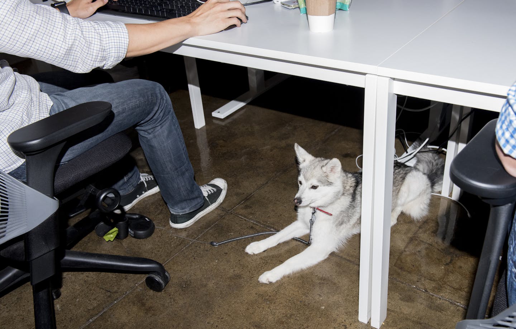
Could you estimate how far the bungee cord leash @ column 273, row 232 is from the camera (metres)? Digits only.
2.509

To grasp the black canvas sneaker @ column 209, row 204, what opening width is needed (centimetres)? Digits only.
10.5

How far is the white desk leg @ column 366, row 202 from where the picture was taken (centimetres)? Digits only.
194.5

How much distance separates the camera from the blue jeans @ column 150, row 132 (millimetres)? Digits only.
2304

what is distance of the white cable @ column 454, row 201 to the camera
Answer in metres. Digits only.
2.577

